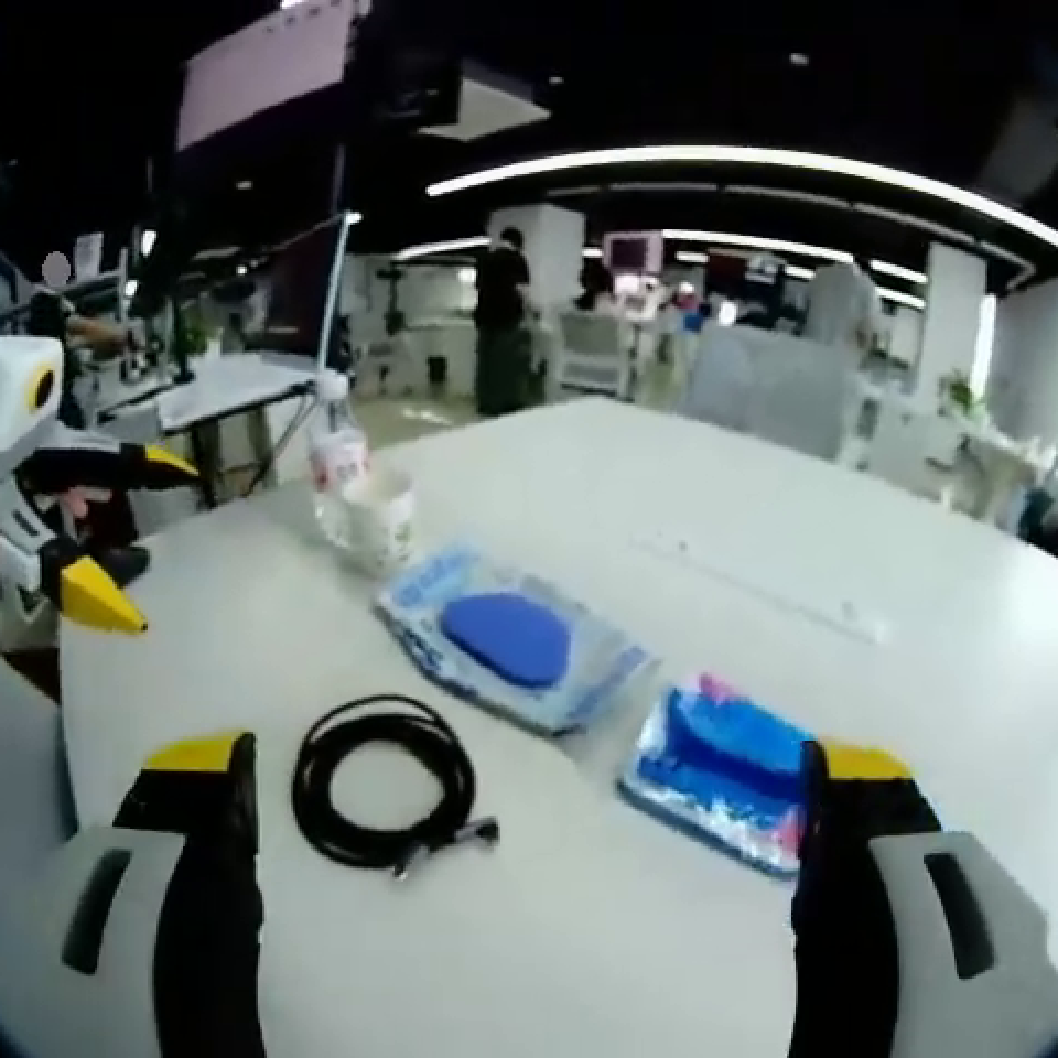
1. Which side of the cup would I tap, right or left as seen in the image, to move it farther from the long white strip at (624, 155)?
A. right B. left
A.
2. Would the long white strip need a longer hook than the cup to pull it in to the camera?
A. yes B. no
A.
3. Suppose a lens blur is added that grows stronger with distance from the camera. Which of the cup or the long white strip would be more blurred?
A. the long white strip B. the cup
A.
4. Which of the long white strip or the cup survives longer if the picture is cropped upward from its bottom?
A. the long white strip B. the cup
A.
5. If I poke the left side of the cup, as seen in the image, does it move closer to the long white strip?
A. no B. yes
B.
